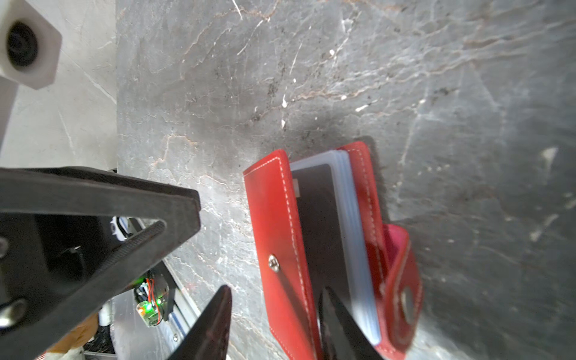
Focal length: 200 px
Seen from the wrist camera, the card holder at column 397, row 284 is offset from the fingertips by 5.4 centimeters right.
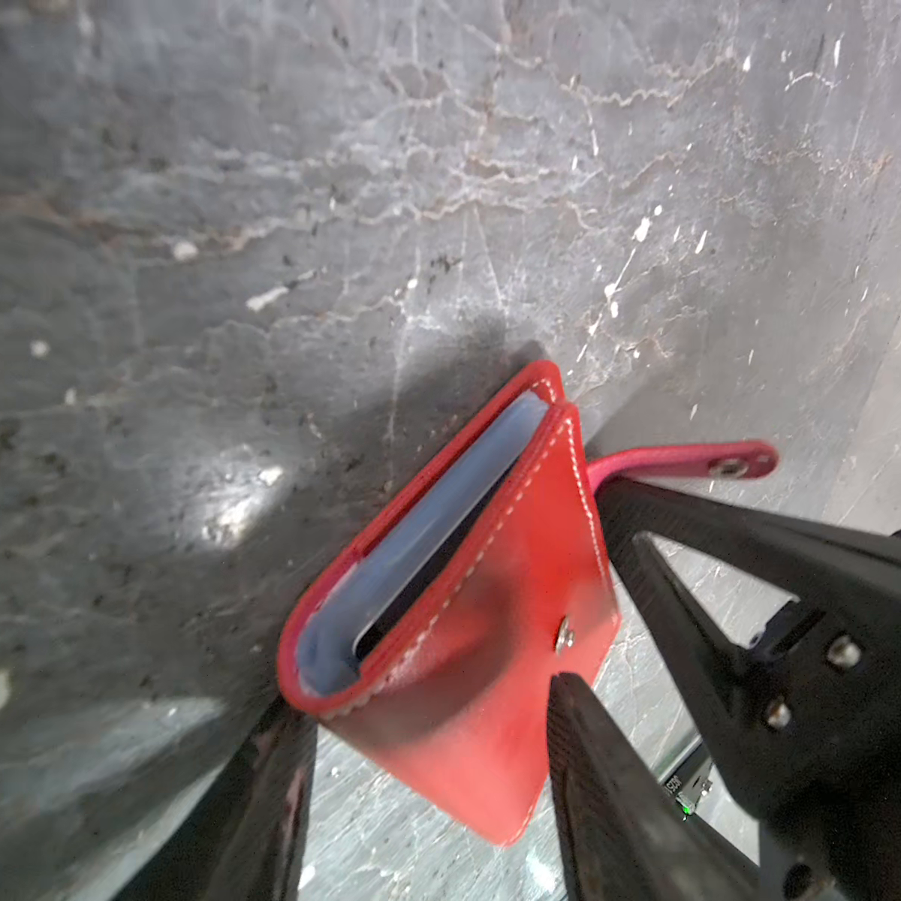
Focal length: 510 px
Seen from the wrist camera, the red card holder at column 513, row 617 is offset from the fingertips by 1.7 centimeters right.
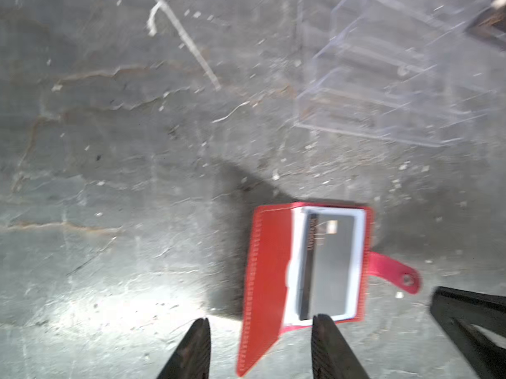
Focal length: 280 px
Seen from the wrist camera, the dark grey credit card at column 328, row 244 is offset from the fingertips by 6.1 centimeters right.
